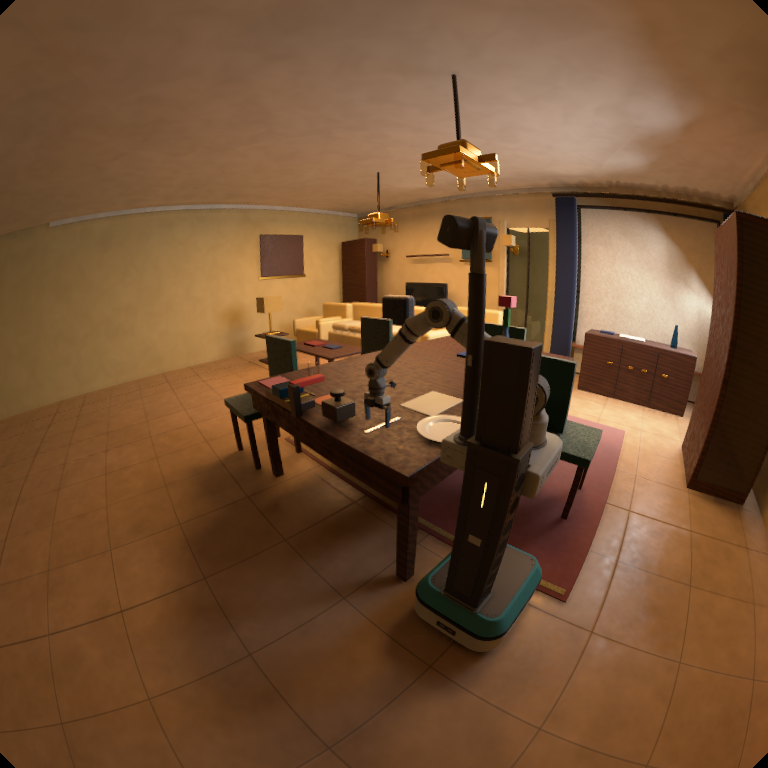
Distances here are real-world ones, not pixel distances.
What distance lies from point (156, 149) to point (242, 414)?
10.640ft

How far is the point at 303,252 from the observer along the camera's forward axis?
6812mm

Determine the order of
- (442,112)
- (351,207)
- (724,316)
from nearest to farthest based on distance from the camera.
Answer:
(724,316) → (442,112) → (351,207)

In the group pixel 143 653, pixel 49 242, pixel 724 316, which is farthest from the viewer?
pixel 49 242

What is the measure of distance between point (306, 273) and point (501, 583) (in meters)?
7.245

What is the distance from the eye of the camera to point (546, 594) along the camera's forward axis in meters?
1.230

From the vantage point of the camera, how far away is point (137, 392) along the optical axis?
415.0cm

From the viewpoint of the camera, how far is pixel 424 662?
0.976 metres

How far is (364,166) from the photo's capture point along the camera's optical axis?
4.049 m

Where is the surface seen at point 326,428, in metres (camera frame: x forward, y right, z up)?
(1.451, -0.264, -0.205)

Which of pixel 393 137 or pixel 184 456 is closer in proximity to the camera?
pixel 184 456

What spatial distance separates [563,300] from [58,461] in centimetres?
714.1

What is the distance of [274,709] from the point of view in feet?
2.373

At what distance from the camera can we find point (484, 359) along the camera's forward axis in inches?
30.70

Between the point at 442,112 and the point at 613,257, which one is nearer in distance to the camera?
the point at 442,112

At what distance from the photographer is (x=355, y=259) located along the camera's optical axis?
710.5 cm

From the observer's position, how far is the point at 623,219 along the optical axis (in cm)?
349.4

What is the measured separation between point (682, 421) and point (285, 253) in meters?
7.836

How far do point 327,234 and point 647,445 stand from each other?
7.551 m

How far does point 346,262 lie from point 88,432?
6425 millimetres

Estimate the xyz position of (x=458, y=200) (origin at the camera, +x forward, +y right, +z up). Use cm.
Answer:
(560.0, 149.5, 368.2)

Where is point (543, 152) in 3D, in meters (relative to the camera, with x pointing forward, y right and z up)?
(2.957, 2.013, 2.921)

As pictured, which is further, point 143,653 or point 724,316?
point 724,316
